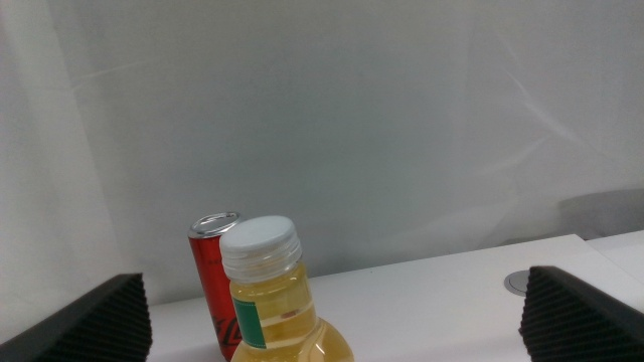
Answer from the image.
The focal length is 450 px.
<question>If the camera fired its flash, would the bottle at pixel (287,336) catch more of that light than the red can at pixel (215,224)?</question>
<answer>yes</answer>
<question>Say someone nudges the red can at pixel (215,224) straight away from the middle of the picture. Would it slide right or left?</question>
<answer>left</answer>
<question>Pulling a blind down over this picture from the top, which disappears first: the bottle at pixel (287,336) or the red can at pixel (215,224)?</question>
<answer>the red can</answer>
